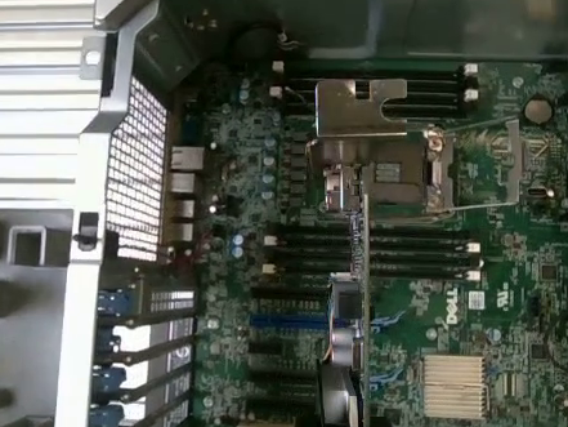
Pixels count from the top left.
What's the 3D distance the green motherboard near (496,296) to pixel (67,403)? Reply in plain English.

11.5 inches

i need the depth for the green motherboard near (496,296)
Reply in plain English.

Estimated at 14.5 inches.

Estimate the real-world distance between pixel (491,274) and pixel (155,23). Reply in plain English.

It comes to 11.2 inches.

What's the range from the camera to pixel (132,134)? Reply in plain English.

Roughly 12.5 inches.

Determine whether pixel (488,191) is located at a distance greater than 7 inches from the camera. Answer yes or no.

yes

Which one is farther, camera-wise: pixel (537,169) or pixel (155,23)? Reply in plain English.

Pixel (537,169), it's more distant.

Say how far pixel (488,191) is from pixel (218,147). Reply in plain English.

8.3 inches or so.

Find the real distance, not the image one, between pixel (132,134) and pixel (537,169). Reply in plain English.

11.5 inches

